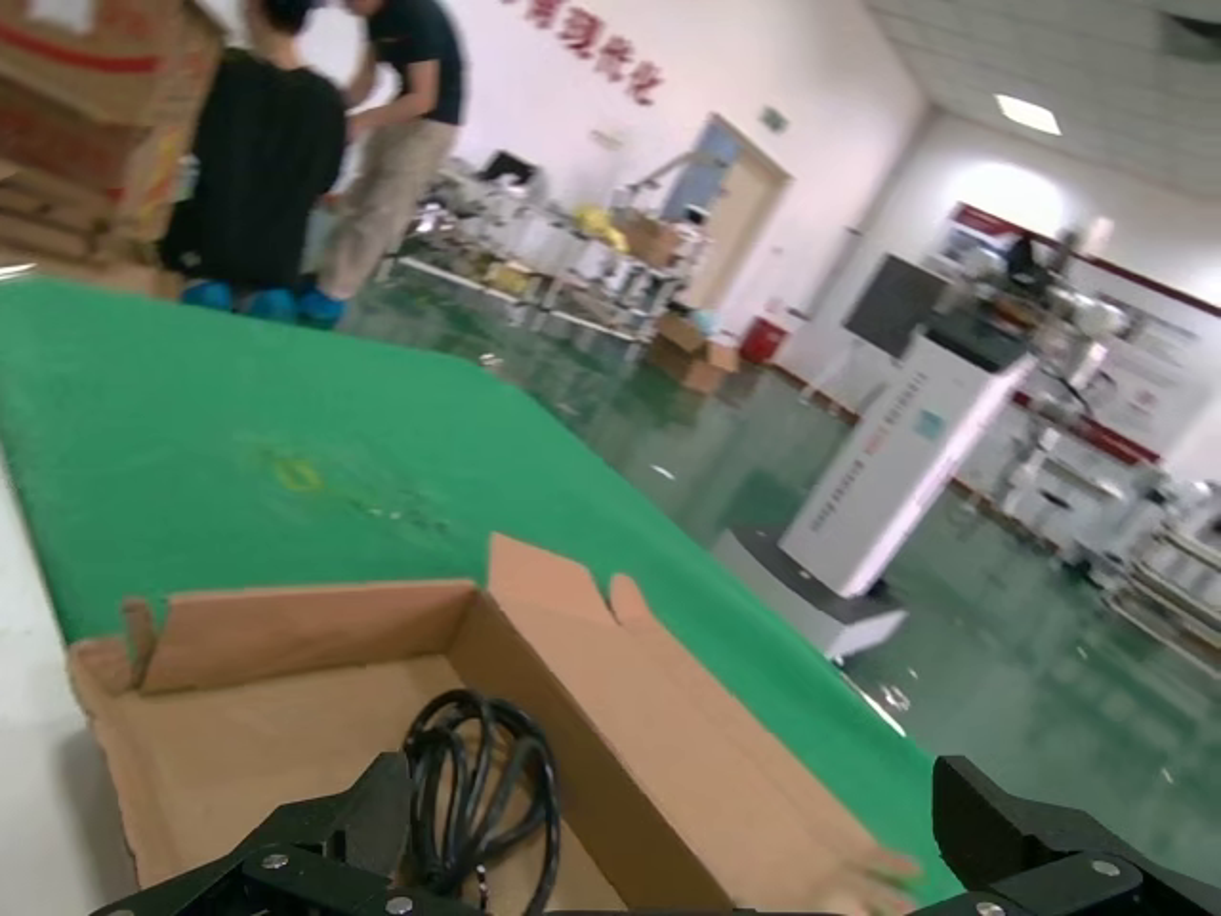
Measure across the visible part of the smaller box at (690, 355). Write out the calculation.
Physical size ≈ 59.5 cm
Edges: (658, 334), (723, 377)
Size in pixels = √((723 - 658)² + (377 - 334)²) = 78 px
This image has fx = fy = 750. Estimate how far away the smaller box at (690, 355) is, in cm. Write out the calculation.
Distance from the camera = focal length × physical size / size in pixels = 750 × 59.5 / 78 = 572.1 cm
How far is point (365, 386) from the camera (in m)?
0.758
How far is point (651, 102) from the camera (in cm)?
554.6
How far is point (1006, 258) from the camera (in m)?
2.375
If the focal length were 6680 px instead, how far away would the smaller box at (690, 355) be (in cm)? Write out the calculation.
Distance from the camera = focal length × physical size / size in pixels = 6680 × 59.5 / 78 = 5095.6 cm
